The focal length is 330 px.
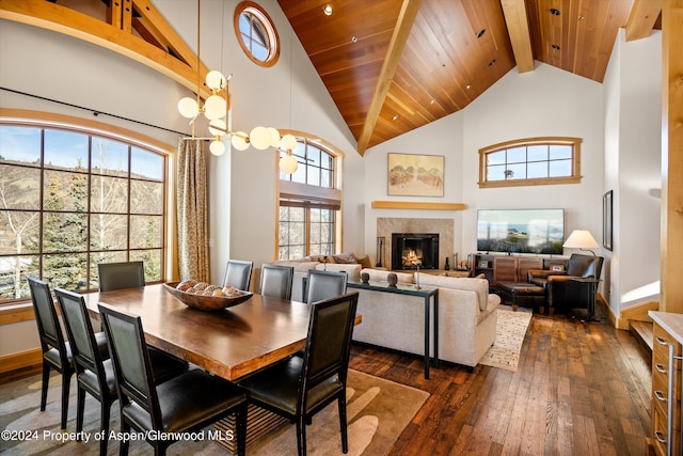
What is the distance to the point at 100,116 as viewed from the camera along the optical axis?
3.57m

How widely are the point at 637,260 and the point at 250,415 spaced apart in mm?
5158

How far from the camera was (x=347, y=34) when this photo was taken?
522cm

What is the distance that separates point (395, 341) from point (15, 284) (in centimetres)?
384

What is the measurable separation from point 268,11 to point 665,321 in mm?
5889

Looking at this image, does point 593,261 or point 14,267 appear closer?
point 14,267

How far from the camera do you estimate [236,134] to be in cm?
277

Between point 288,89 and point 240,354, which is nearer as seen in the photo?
point 240,354

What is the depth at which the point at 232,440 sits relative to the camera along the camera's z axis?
2.05 metres

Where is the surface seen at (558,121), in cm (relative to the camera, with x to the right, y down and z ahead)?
(463, -227, 702)

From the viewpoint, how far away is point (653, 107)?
4.35 m

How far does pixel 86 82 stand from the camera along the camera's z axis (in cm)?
344

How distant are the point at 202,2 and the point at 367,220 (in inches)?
196

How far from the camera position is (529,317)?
5.11 metres

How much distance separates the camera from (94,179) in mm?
3697

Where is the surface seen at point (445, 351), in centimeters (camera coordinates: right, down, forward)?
(106, 126, 334)

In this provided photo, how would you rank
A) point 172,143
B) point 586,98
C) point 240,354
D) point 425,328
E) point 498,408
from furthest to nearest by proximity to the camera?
point 586,98
point 172,143
point 425,328
point 498,408
point 240,354

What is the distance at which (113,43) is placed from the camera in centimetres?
321

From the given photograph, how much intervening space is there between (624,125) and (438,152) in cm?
383

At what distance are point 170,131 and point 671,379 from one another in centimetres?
502

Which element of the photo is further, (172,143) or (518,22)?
(518,22)

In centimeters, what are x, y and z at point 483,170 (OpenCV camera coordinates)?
(340, -138, 786)

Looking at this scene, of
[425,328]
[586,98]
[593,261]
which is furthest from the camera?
[586,98]
